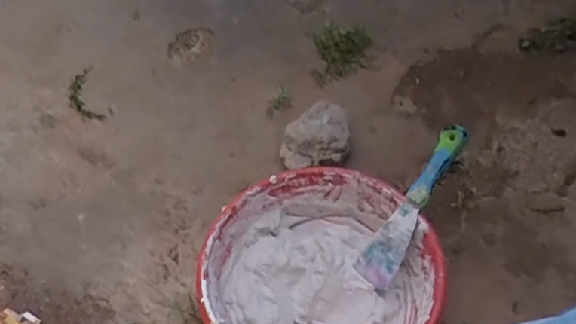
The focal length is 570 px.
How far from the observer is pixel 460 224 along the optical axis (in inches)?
29.44

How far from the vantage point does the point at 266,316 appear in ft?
2.113

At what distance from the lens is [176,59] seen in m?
0.944

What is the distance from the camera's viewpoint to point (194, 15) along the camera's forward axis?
1.030m

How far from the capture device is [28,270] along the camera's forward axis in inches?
28.45

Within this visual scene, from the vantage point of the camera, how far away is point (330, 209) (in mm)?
720

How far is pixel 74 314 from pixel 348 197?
364 millimetres

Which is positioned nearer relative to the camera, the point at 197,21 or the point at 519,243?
the point at 519,243

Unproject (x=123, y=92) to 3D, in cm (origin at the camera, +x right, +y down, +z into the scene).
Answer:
(-26.6, -11.3, 91.0)

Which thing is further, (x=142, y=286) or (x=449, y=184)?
(x=449, y=184)

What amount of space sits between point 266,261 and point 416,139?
331 mm

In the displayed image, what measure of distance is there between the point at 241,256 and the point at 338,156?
199mm

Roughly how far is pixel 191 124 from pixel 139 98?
10.3 cm

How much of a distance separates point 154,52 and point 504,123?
0.579 m

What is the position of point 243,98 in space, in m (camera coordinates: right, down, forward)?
(-0.069, -0.100, 0.886)

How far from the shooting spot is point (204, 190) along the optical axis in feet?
2.599

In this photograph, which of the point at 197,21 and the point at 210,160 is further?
the point at 197,21

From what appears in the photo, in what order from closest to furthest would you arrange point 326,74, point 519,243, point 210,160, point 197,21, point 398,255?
point 398,255
point 519,243
point 210,160
point 326,74
point 197,21

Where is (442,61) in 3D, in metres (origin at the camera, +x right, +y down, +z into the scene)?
(0.251, -0.164, 0.920)

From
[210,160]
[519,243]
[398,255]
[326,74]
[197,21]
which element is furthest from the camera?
[197,21]

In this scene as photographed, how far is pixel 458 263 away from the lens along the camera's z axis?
2.331ft

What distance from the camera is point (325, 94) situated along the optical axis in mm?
883

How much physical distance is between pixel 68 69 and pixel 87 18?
14.4 centimetres
